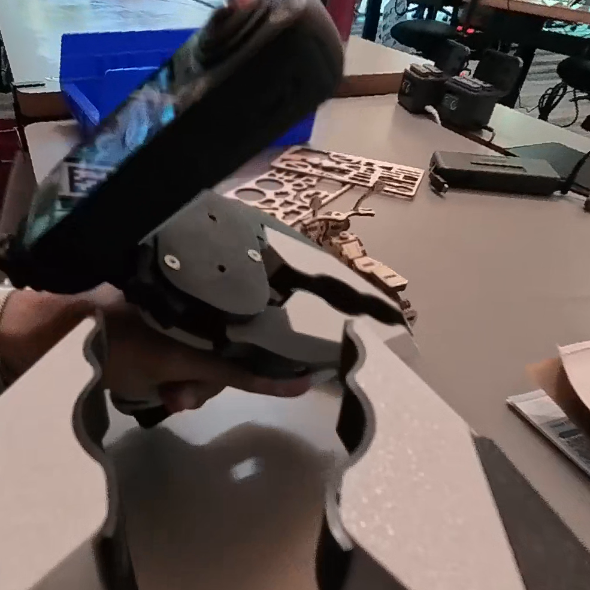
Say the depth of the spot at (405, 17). 364.8 centimetres.
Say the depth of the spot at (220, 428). 27.0 centimetres.
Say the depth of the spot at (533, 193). 60.7 centimetres.
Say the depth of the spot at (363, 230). 49.9 centimetres.
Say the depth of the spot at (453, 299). 41.3 centimetres.
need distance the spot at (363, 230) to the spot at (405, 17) 364.2 centimetres.
